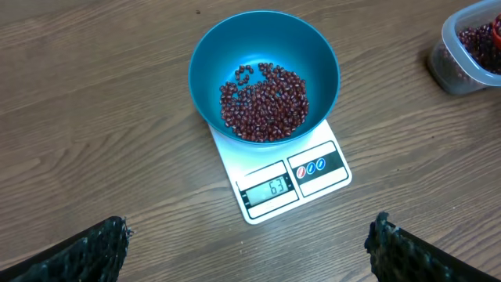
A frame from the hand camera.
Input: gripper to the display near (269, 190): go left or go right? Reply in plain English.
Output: To reach the display near (269, 190), the hand has to go right.
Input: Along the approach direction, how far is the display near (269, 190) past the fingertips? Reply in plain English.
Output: The remaining forward travel before the fingers are even with the display near (269, 190) is 19.6 cm.
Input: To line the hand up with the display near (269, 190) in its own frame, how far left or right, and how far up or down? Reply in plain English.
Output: Aligning the claw with the display near (269, 190) in the end effector's frame takes 2.3 cm to the right and 12.9 cm down.
